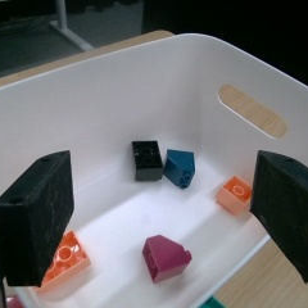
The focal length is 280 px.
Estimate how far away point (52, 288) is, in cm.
23.6
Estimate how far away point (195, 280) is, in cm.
25.8
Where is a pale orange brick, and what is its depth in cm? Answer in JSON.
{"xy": [235, 193], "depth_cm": 30.5}
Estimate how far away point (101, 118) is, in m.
0.283
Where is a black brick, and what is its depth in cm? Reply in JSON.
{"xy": [146, 159], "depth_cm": 32.3}
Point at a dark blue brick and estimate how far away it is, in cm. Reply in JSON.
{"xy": [181, 168], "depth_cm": 30.8}
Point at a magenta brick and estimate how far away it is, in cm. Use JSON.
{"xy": [166, 257], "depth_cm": 23.8}
